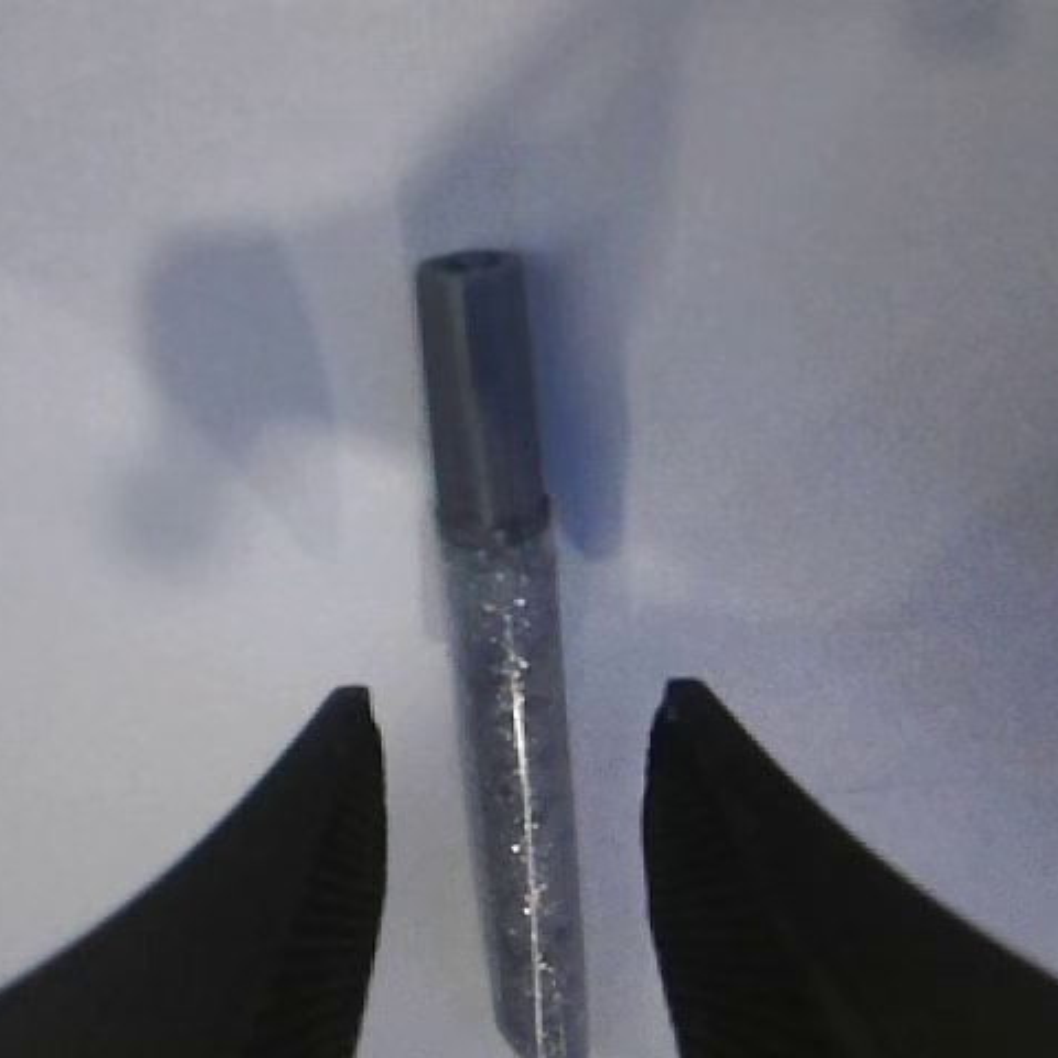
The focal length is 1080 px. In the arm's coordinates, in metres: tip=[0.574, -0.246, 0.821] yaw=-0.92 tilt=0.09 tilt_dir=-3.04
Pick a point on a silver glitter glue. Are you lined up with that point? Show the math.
Silver glitter glue: at (494, 554)
Spot straight below the gripper: (511, 642)
Offset right in the picture ≈ -0.002 m
Offset up in the picture ≈ 0.013 m
Picture right, in the arm's axes = (cos(yaw), sin(yaw)) = (cos(-0.92), sin(-0.92)) = (0.606, -0.796)
Picture up, in the arm's axes = (-sin(yaw), cos(yaw)) = (0.796, 0.606)
Move = offset right × picture right + offset up × picture up = -0.002 × (0.606, -0.796) + 0.013 × (0.796, 0.606) = (0.009, 0.009) m
New position = tip + move = (0.574, -0.246) + (0.009, 0.009) = (0.583, -0.237) m
Length of the move = √(0.009² + 0.009²) = 0.013 m
Lined up (within 0.02 m)? 0.013 < 0.02, so yes
